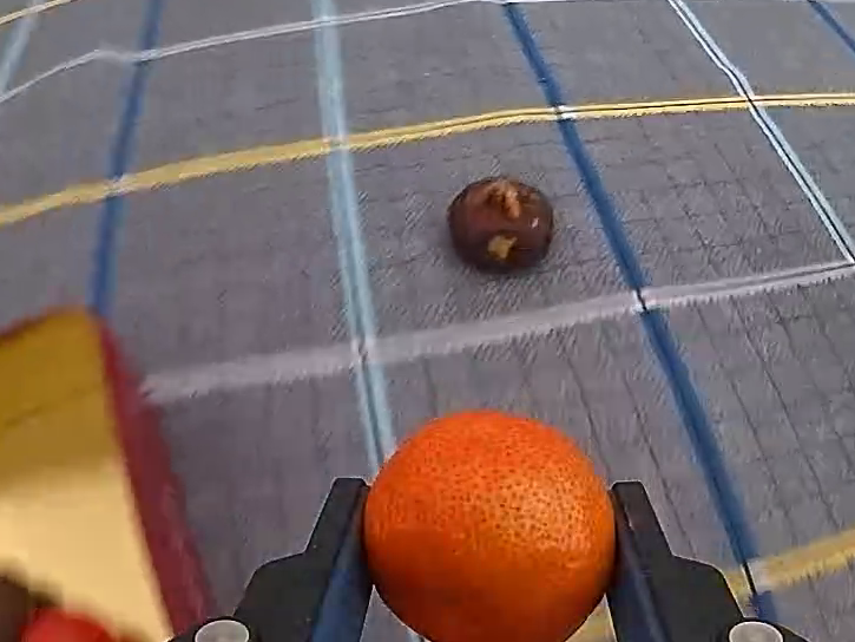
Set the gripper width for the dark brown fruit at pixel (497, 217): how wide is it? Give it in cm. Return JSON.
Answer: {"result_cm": 3.8}
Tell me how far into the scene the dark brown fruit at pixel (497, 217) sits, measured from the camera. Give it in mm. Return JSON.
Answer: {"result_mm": 257}
